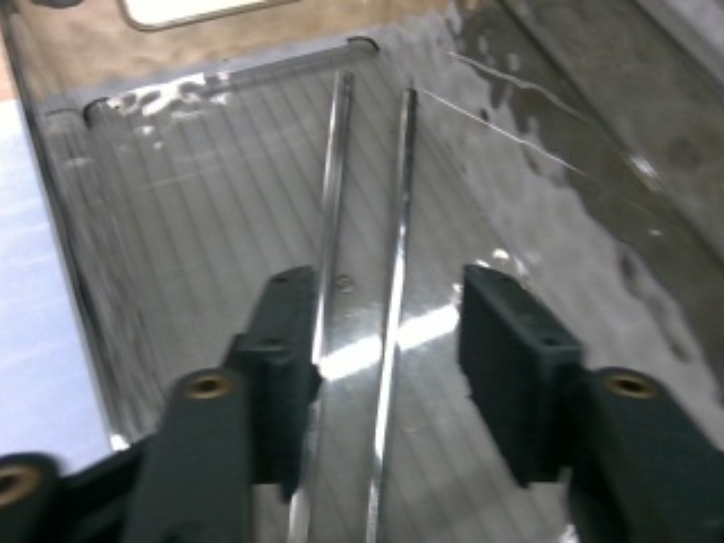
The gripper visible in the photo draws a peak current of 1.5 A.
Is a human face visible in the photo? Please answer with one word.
No
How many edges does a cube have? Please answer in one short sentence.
A cube has twelve edges.
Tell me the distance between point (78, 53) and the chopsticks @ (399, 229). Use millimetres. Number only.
154
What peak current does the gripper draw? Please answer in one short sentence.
The gripper draws a peak current of 1.5 A.
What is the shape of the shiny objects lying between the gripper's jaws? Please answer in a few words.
Long, thin and straight
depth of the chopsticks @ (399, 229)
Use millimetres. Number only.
210
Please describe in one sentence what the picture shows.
The picture shows the dark jaws of a gripper above a transparent container with a ridged base, in which two slender metallic rods are lying.
